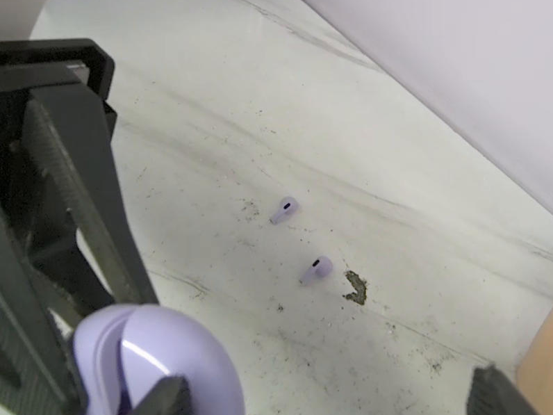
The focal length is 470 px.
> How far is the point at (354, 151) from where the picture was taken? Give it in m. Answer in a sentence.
The distance from the camera to the point at (354, 151) is 0.544m.
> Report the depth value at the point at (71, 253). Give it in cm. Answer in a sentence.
The point at (71, 253) lies at roughly 17.1cm from the camera.
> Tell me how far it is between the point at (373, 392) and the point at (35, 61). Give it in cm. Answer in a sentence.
Between the point at (373, 392) and the point at (35, 61), the distance is 32.7cm.
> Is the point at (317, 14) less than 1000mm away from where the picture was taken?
Yes.
